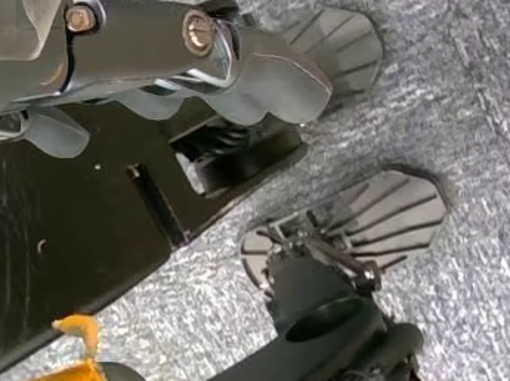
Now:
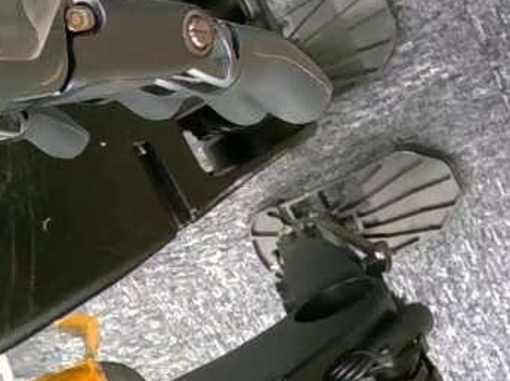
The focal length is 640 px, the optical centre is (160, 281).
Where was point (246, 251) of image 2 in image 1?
[235, 270]
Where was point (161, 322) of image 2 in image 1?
[151, 341]
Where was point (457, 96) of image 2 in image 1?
[442, 117]
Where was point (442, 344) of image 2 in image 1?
[431, 362]
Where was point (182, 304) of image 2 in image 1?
[172, 323]
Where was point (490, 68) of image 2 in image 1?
[473, 90]
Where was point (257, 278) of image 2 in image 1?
[247, 296]
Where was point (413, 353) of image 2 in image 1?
[403, 373]
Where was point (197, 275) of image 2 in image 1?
[187, 293]
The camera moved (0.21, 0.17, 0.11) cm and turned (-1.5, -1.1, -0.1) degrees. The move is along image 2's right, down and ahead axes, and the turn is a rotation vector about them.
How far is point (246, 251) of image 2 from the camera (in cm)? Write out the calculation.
Match in image 1: (235, 270)
Lens distortion: small
Without the rotation = (235, 270) rotated by (1.5, 1.1, 0.1) degrees = (248, 253)
Disparity in x = 248 - 246 = 2 px, too small to triangulate
Estimated depth ~ 78.4 cm
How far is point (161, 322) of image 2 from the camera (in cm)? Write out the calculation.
Match in image 1: (151, 341)
Lens distortion: small
Without the rotation = (151, 341) rotated by (1.5, 1.1, 0.1) degrees = (163, 324)
Disparity in x = 163 - 161 = 2 px, too small to triangulate
Estimated depth ~ 90.0 cm
